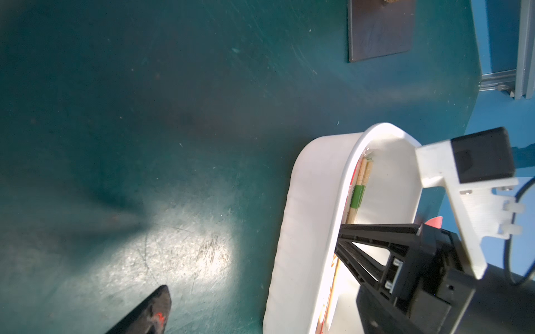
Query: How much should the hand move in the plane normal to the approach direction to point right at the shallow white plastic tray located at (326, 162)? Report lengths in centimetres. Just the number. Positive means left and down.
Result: -4.4, -3.4
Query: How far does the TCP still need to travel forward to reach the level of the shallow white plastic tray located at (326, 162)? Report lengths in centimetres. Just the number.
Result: 6.1
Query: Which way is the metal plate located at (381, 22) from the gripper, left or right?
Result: right
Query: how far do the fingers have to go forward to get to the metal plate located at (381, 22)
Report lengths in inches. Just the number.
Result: 7.5
